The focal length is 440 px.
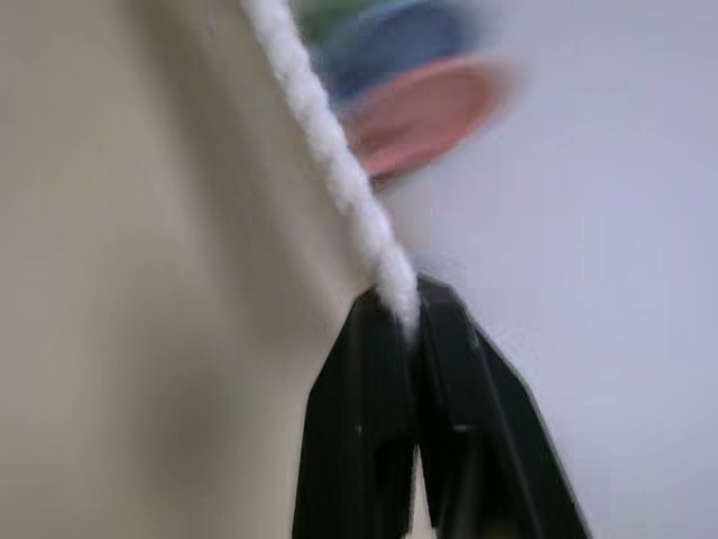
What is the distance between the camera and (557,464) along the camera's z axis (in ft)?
0.212

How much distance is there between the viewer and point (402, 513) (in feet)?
0.227

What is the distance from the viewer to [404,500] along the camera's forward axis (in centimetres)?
6.9

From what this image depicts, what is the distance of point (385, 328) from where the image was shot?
0.070 m

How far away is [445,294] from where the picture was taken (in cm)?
8.4

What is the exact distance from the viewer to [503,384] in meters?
0.069
